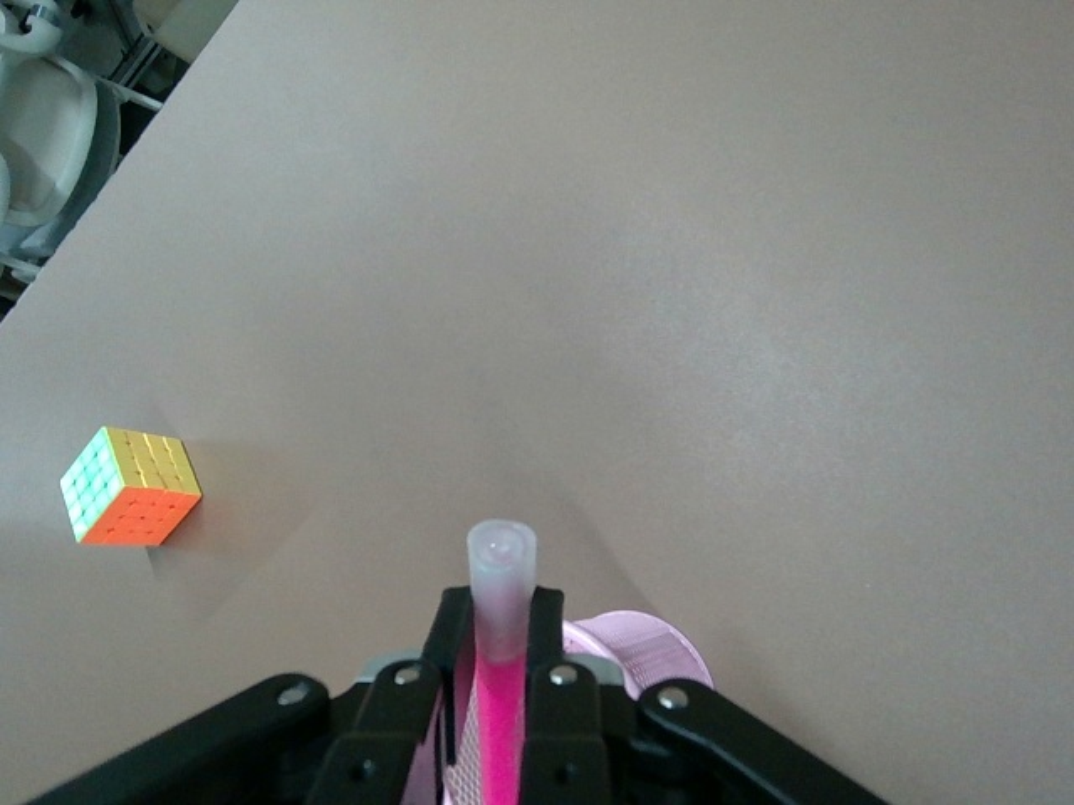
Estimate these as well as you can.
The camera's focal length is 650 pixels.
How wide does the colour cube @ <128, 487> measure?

Approx. 9.4 centimetres

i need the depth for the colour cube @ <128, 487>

Approx. 43.3 centimetres

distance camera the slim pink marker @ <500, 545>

Approx. 14.4 centimetres

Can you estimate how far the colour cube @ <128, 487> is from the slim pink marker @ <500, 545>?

Approx. 39.5 centimetres

